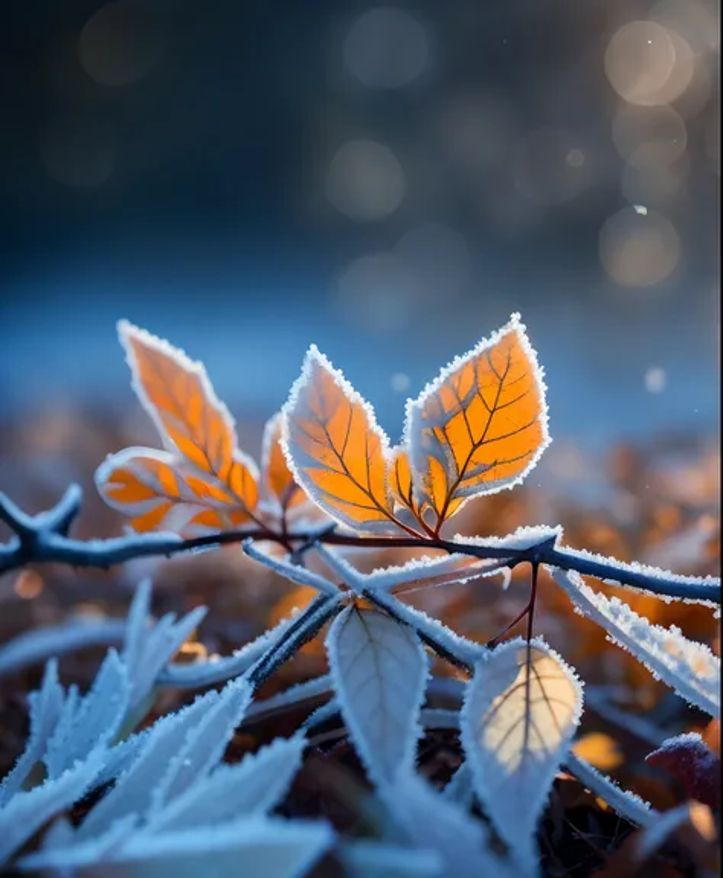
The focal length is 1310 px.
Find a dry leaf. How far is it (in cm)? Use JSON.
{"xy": [478, 422], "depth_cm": 27.1}
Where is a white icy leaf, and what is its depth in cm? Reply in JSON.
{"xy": [519, 732], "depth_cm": 24.6}
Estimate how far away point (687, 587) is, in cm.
26.2
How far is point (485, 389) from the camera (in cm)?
26.8
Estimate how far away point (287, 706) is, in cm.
30.8
